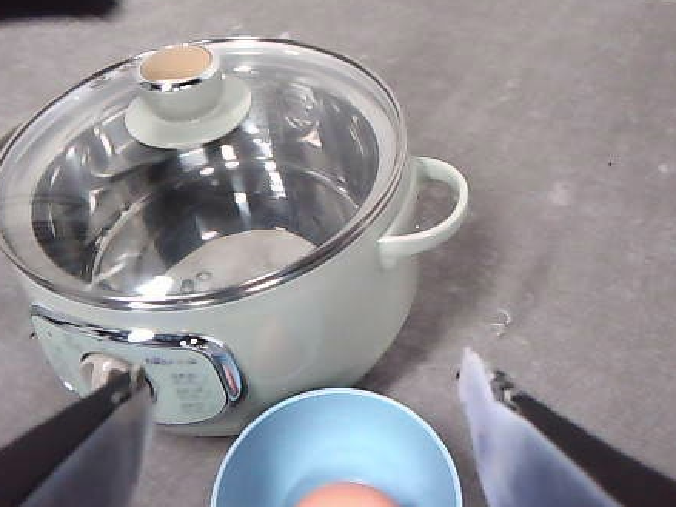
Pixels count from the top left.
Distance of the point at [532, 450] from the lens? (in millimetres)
About 105 millimetres
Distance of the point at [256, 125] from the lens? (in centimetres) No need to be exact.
About 48 centimetres
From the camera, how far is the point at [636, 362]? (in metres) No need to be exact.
About 0.43 metres
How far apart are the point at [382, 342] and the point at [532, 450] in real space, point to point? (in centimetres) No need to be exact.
About 31 centimetres
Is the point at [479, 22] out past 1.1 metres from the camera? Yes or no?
No
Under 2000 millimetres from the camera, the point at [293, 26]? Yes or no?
Yes
